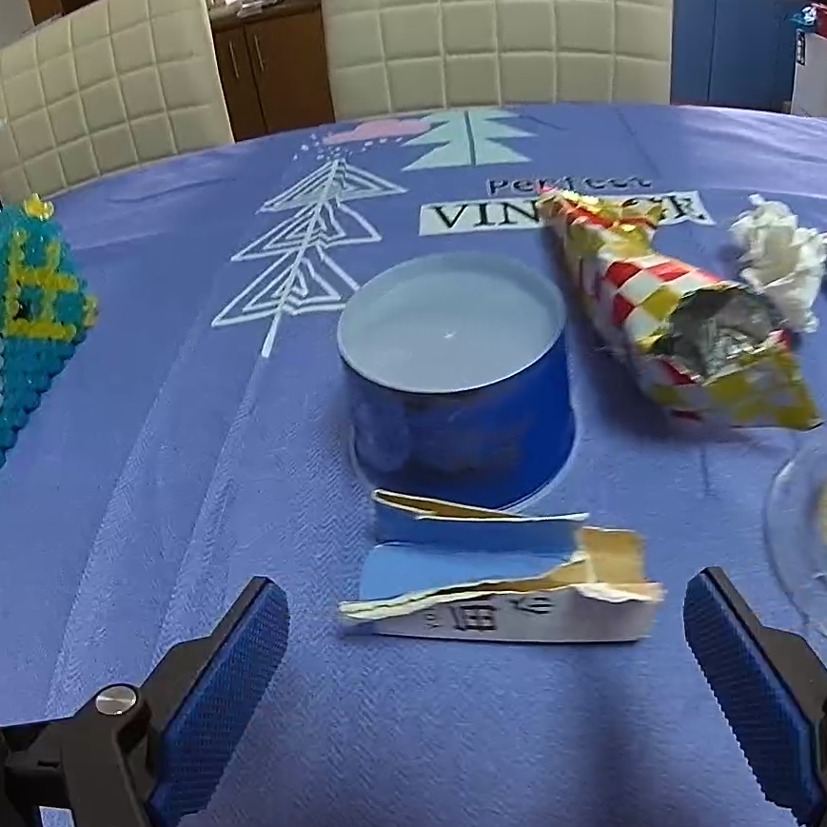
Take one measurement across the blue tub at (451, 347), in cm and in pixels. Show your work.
Physical size ≈ 6.7 cm
Opposite edges: (348, 390), (567, 373)
Size in the image = √((567 - 348)² + (390 - 373)²) = 220 px
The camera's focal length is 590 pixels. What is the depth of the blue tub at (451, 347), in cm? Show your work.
Distance = focal length · physical size / size in the image = 590 · 6.7 / 220 = 18.0 cm
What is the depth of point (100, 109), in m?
0.566
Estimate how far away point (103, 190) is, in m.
0.446
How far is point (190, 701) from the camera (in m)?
0.072
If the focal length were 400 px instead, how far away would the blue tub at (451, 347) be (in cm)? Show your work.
Distance = focal length · physical size / size in the image = 400 · 6.7 / 220 = 12.2 cm
